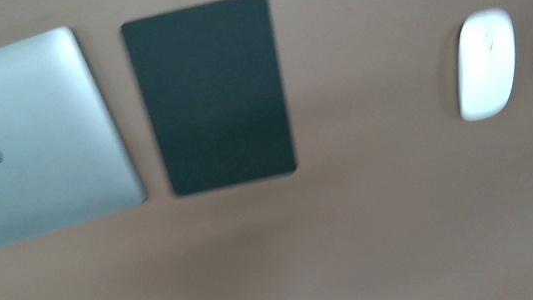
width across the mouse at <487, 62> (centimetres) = 6.4
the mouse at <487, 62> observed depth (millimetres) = 433
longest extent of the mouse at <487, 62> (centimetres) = 12.1
